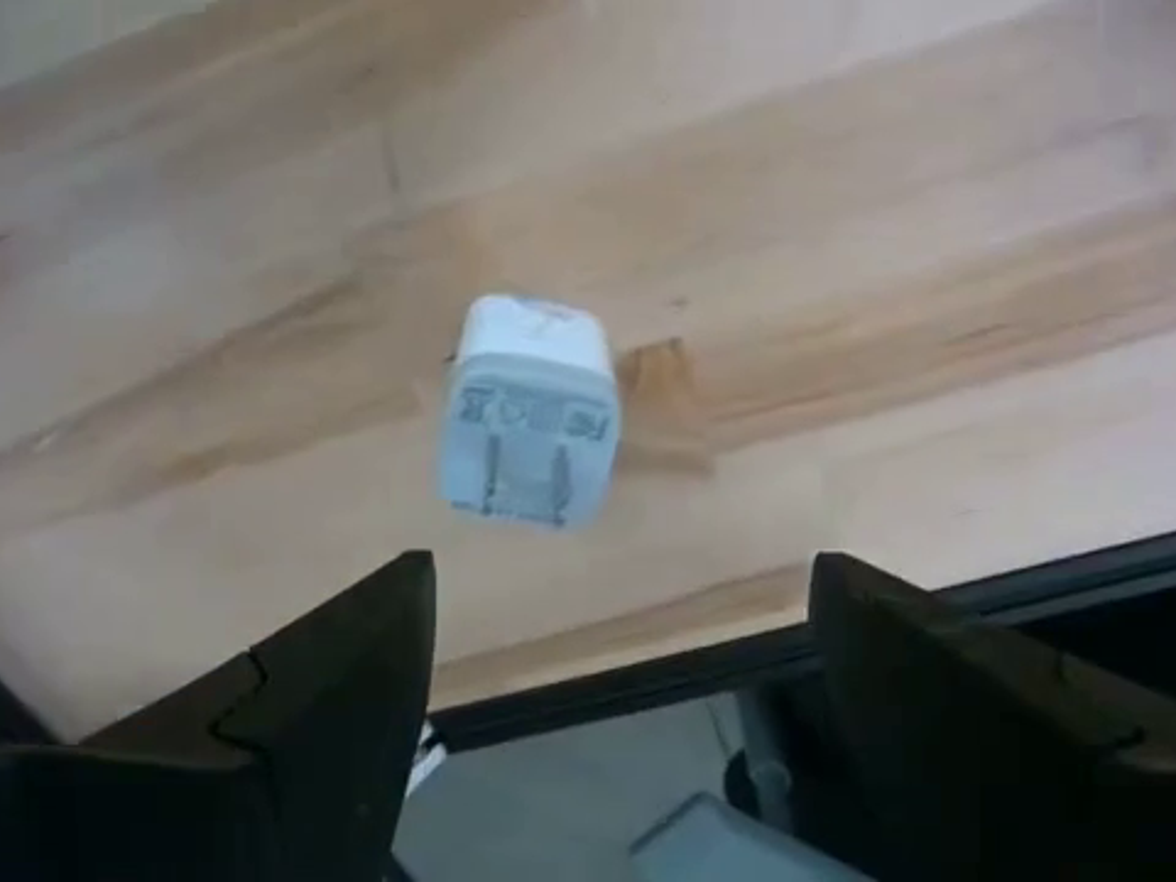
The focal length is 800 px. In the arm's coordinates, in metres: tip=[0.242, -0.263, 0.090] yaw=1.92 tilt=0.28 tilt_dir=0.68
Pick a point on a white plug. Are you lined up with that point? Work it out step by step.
White plug: pixel (530, 439)
Where the gripper would land: (590, 415)
Gap right in the picture ≈ -0.011 m
Gap up in the picture ≈ -0.003 m
Picture right, in the arm's axes = (cos(yaw), sin(yaw)) = (cos(1.92), sin(1.92)) = (-0.342, 0.940)
Picture up, in the arm's axes = (-sin(yaw), cos(yaw)) = (-0.940, -0.342)
Move = gap right × picture right + gap up × picture up = -0.011 × (-0.342, 0.940) + (-0.003) × (-0.940, -0.342) = (0.007, -0.009) m
New position = tip + move = (0.242, -0.263) + (0.007, -0.009) = (0.249, -0.272) m
Length of the move = √(0.007² + (-0.009)²) = 0.011 m
Lined up (within 0.02 m)? 0.011 < 0.02, so yes
